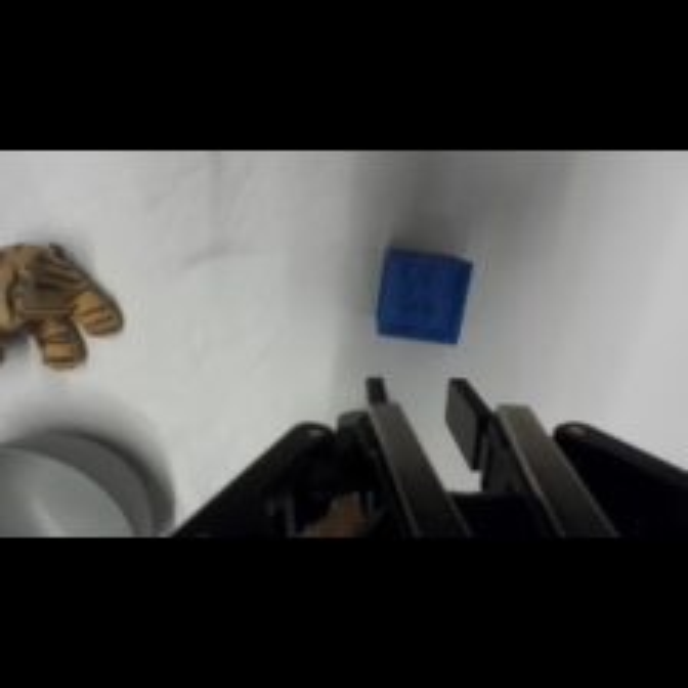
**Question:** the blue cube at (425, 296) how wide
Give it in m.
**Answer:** 0.056 metres.

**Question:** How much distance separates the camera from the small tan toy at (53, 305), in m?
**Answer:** 0.271 metres.

